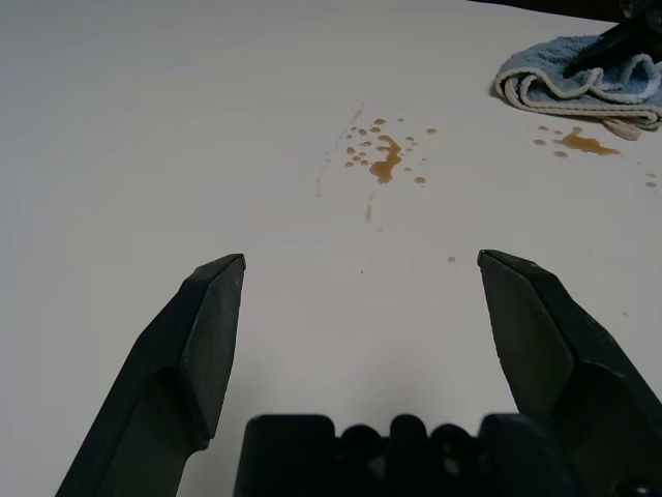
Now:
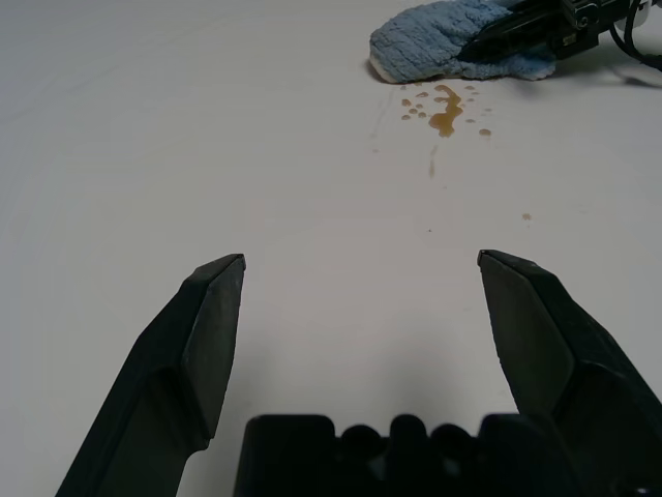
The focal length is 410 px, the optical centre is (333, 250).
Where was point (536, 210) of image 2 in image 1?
[462, 253]
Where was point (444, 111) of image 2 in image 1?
[384, 159]
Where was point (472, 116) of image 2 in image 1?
[409, 165]
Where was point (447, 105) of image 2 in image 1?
[388, 153]
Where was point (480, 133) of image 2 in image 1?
[415, 180]
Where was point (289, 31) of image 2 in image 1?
[245, 78]
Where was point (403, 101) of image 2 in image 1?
[348, 149]
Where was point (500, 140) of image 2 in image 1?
[433, 187]
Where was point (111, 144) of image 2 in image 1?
[58, 179]
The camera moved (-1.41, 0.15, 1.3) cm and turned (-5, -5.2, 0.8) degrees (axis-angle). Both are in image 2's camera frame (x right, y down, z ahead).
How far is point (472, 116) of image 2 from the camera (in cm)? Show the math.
Match in image 1: (409, 165)
Lens distortion: small
Without the rotation = (409, 165) rotated by (5, 5.2, -0.8) degrees = (449, 123)
Disparity in x = 449 - 472 = -23 px
Pixels from centre = 449 - 333 = 116 px
Depth = (focal length · move right - pixels from centre · move ahead) / disparity = (410 · (-1.41) - 116 · 1.3) / (-23) = (-578.1 - 150.8) / (-23) = -728.9 / (-23) = 31.7 cm
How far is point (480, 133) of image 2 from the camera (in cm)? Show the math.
Match in image 1: (415, 180)
Lens distortion: small
Without the rotation = (415, 180) rotated by (5, 5.2, -0.8) degrees = (455, 139)
Disparity in x = 455 - 480 = -25 px
Pixels from centre = 455 - 333 = 122 px
Depth = (focal length · move right - pixels from centre · move ahead) / disparity = (410 · (-1.41) - 122 · 1.3) / (-25) = (-578.1 - 158.6) / (-25) = -736.7 / (-25) = 29.5 cm
